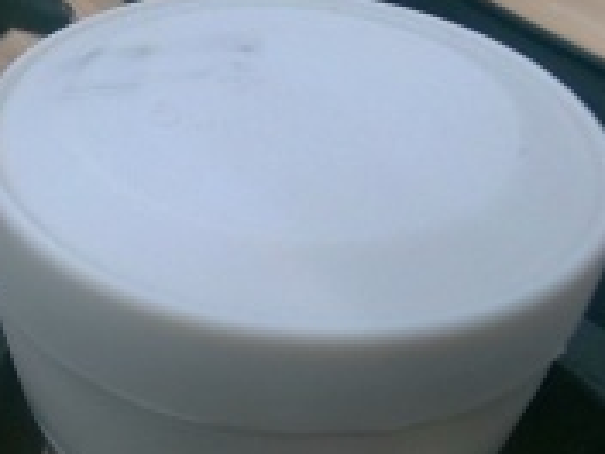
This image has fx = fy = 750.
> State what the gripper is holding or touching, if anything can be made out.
The photo doesn't clearly show the gripper holding or touching anything.
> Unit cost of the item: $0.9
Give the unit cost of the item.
$0.9
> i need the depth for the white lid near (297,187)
64mm.
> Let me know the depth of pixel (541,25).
482mm.
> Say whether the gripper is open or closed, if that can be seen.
It can't be told from this photo, as no gripper fingers are clearly visible.
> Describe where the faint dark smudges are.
The faint dark smudges are on the top of the round white object, toward its far left side.
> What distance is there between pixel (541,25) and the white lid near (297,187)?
456mm.
